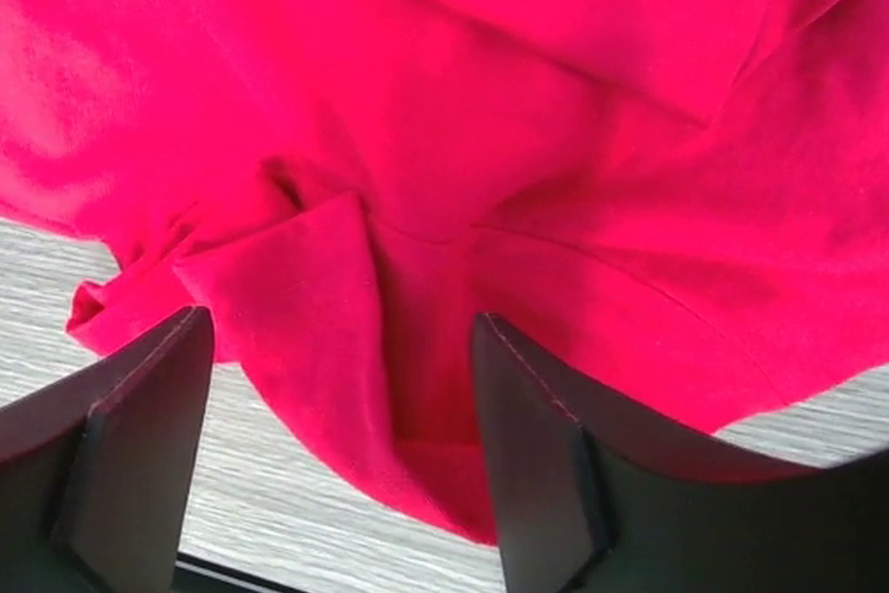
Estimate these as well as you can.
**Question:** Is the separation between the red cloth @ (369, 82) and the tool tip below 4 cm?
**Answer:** no

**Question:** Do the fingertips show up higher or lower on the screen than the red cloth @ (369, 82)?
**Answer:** lower

